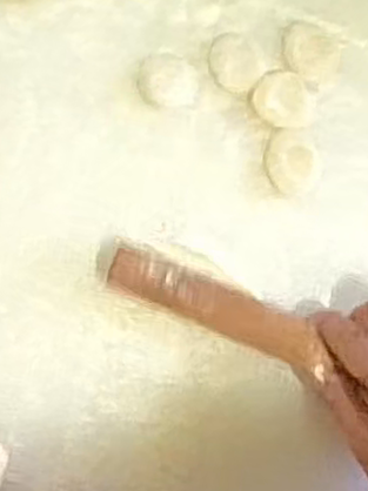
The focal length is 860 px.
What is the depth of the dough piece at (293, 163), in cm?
55.2
